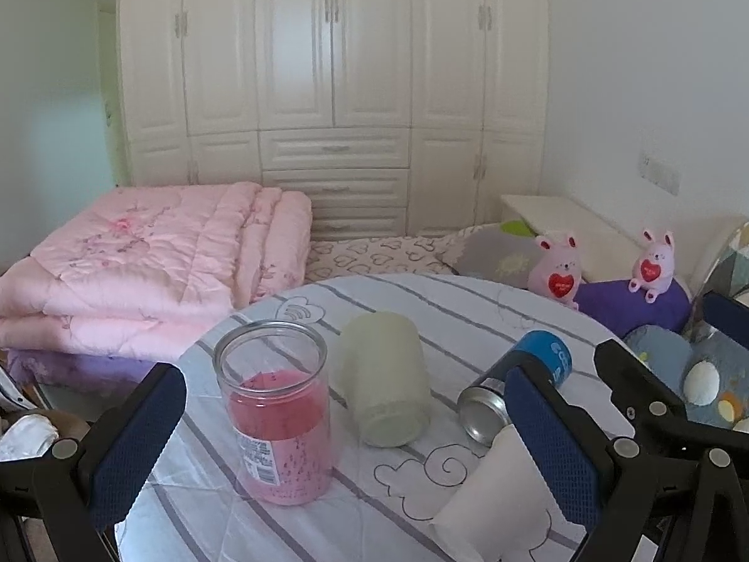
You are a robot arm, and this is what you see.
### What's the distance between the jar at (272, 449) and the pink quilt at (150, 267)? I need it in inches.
33.0 in.

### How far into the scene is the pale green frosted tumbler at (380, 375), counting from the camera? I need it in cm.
29.5 cm.

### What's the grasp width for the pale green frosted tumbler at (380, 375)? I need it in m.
0.073 m.

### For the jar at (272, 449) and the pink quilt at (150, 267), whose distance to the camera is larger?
The pink quilt.

